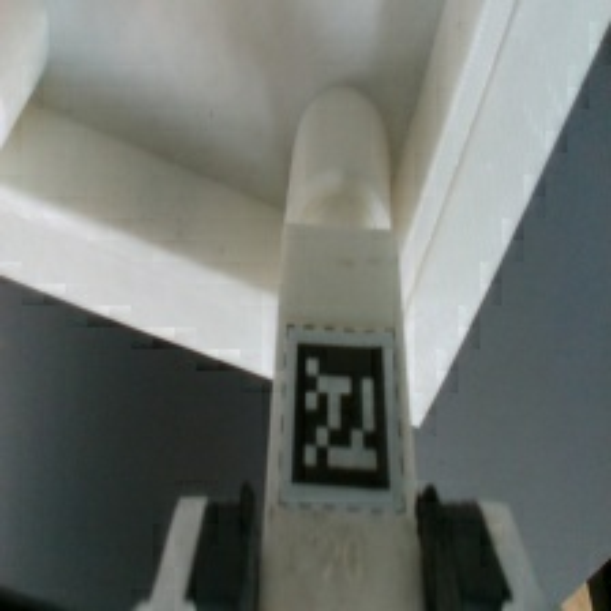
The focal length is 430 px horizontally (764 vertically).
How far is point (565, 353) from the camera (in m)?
0.183
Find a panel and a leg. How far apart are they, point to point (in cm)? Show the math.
Panel: pixel (110, 246), depth ~ 14.1 cm
Leg: pixel (342, 274), depth ~ 8.8 cm
Offset across the image ~ 7.2 cm
Depth offset = 14.1 - 8.8 = 5.3 cm
Straight-line distance = sqrt(offset across the image**2 + depth offset**2) = sqrt(7.2**2 + 5.3**2) = 8.9 cm
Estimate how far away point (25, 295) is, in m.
0.198
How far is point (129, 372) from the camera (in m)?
0.216
